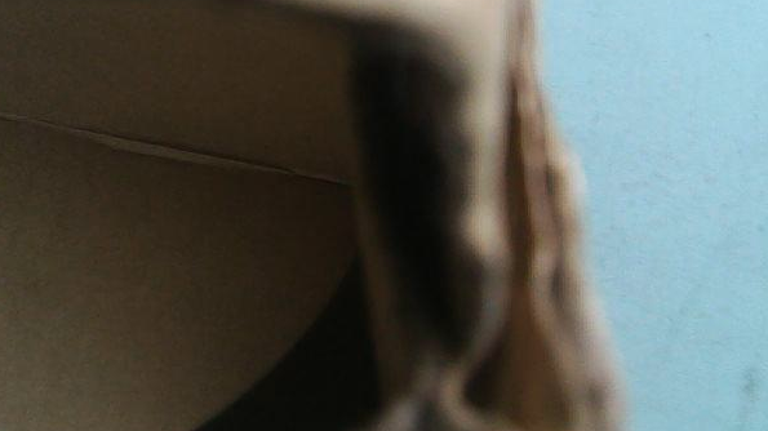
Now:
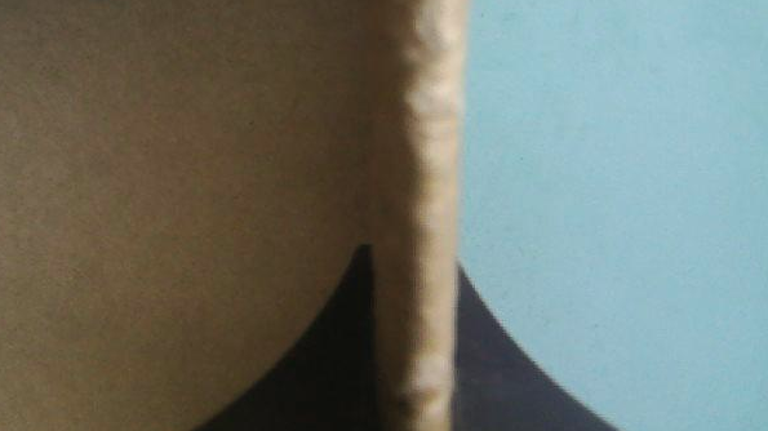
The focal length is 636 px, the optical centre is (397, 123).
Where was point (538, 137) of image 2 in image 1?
out of view
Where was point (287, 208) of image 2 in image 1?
out of view
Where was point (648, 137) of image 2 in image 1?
out of view
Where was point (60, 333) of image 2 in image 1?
out of view
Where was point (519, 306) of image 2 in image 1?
out of view
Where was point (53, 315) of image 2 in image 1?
out of view
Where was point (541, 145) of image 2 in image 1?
out of view
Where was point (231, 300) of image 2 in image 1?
out of view
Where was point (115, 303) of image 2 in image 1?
out of view
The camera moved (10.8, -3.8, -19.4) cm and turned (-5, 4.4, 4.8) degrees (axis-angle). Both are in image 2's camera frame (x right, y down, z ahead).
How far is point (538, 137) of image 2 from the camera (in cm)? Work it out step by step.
Match in image 1: out of view, so can't triangulate
Depth: about 48.5 cm
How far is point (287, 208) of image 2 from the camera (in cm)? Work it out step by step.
Match in image 1: out of view, so can't triangulate
Depth: about 15.7 cm
